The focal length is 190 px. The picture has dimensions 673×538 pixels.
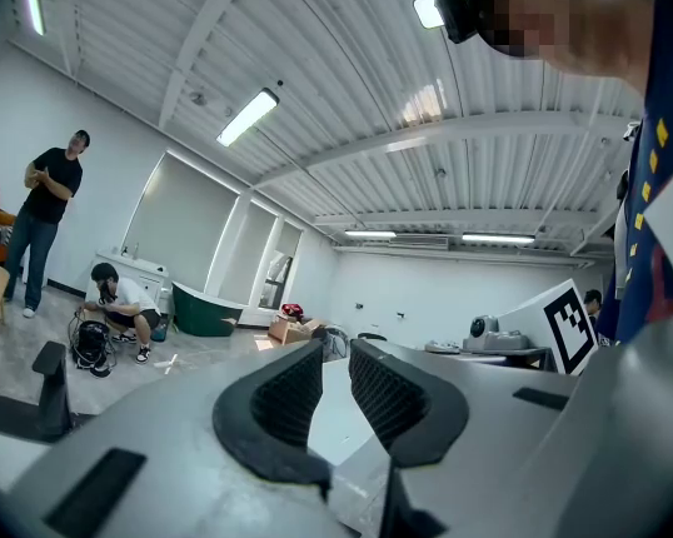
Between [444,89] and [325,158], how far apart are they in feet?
5.19

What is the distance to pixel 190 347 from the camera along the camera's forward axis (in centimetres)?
209.2

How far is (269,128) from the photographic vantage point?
6.479 feet

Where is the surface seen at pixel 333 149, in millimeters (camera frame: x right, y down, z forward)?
(-43, -1544, 2157)

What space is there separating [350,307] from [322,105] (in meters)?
4.69

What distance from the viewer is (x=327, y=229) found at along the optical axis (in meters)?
4.97

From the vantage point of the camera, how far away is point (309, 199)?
3.80 m

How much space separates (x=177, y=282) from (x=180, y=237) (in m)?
0.80

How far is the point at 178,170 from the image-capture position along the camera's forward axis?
2.41 m

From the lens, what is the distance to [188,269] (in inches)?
114.48

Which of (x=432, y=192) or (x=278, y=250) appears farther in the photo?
(x=278, y=250)

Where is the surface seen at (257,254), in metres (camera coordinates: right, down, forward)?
(-1.766, -0.301, 4.006)

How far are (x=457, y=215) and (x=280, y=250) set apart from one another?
3859 millimetres

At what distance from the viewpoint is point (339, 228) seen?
4.79m

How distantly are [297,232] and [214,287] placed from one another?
2432 mm

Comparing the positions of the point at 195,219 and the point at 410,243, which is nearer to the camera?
the point at 195,219

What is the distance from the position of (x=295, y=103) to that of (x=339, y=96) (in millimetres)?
499

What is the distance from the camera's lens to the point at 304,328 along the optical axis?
326.9 cm

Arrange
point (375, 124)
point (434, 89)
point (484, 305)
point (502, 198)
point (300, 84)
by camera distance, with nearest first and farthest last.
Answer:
point (434, 89) → point (300, 84) → point (375, 124) → point (502, 198) → point (484, 305)

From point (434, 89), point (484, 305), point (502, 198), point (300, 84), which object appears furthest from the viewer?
point (484, 305)

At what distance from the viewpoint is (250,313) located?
3927 millimetres

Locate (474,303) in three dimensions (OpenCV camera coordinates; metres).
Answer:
(3.025, 0.814, 3.611)

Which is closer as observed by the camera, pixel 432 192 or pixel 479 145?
pixel 479 145
